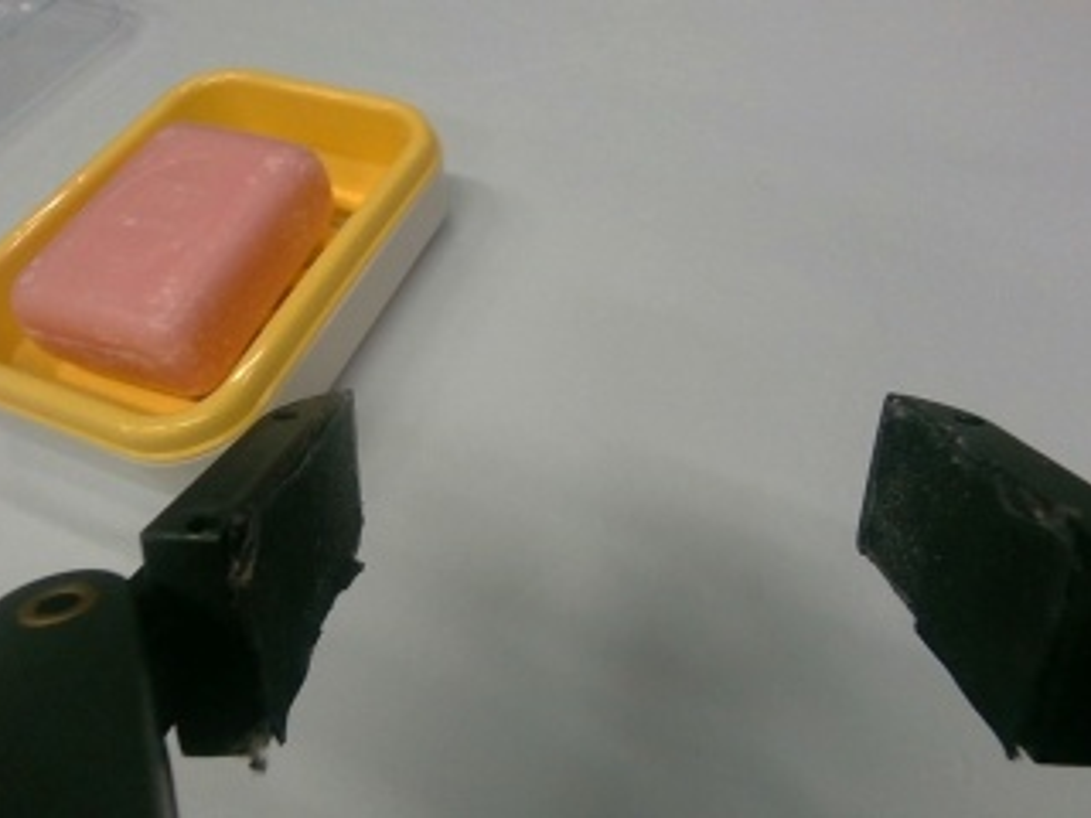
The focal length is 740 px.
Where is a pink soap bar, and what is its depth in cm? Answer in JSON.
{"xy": [155, 284], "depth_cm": 17.7}
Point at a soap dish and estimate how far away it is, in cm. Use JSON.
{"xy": [366, 131], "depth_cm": 22.8}
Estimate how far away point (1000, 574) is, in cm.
7.4
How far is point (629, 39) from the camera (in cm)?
30.4
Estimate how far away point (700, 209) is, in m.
0.245
